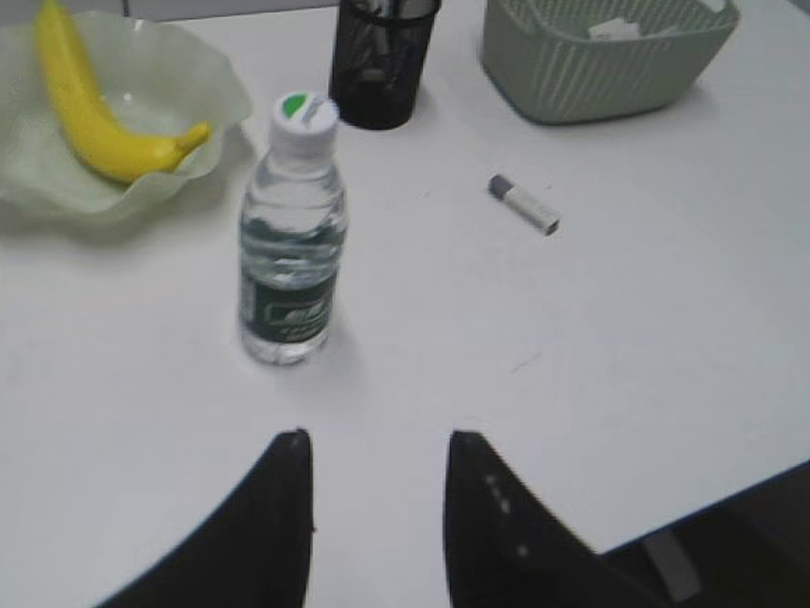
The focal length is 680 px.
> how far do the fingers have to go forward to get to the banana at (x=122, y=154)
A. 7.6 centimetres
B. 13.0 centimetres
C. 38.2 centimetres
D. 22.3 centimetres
C
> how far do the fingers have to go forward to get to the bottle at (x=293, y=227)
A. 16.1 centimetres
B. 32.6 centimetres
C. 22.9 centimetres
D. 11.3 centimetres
C
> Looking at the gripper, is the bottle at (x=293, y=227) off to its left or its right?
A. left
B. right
A
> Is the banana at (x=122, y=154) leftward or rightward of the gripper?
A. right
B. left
B
